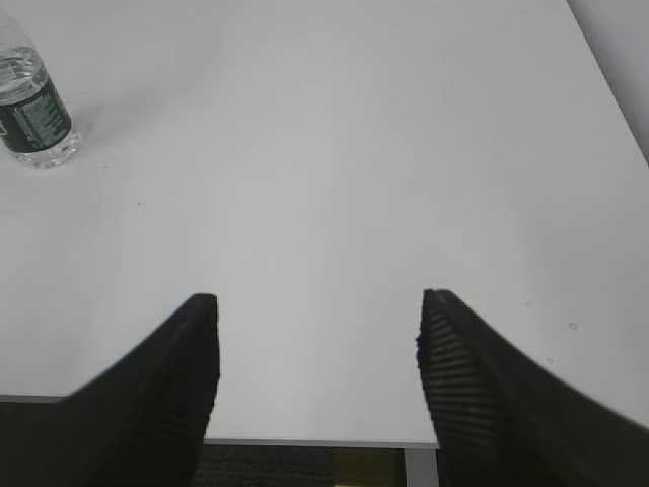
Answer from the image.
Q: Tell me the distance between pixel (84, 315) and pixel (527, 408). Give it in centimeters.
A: 35.8 centimeters
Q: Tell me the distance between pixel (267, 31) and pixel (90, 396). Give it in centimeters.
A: 55.7 centimeters
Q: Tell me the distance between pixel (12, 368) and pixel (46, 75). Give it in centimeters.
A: 22.3 centimeters
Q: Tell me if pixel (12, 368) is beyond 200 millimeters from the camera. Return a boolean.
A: True
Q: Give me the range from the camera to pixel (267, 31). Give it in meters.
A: 0.575 meters
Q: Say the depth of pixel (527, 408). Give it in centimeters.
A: 7.2 centimeters
